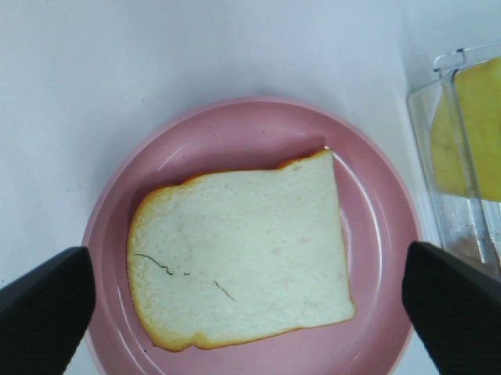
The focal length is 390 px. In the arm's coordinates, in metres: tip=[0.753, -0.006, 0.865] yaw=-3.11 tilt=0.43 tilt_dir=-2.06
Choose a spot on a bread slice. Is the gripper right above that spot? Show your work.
Bread slice: at (237, 254)
Where the gripper would land: (204, 224)
Error right in the picture ≈ 0.020 m
Error up in the picture ≈ -0.018 m
Picture right, in the arm's axes = (cos(yaw), sin(yaw)) = (cos(-3.11), sin(-3.11)) = (-1.000, -0.032)
Picture up, in the arm's axes = (-sin(yaw), cos(yaw)) = (0.032, -1.000)
Move = error right * picture right + error up * picture up = 0.020 * (-1.000, -0.032) + (-0.018) * (0.032, -1.000) = (-0.021, 0.017) m
Target = tip + move = (0.753, -0.006) + (-0.021, 0.017) = (0.732, 0.011) m
Distance to move = sqrt((-0.021)^2 + 0.017^2) = 0.027 m
Lined up (within 0.02 m)? 0.027 >= 0.02, so no
